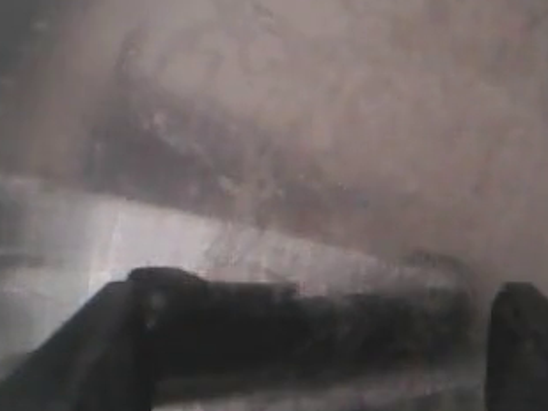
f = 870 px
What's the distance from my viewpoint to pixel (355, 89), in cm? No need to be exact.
It's about 12 cm away.
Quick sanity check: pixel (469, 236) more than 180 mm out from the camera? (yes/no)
No.
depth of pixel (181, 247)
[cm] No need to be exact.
Pixel (181, 247) sits about 12 cm away.
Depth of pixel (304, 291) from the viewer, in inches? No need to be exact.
Pixel (304, 291) sits about 5 in away.
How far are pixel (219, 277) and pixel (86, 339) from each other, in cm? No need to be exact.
Approximately 3 cm.
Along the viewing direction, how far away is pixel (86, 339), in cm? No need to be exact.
It's about 10 cm away.
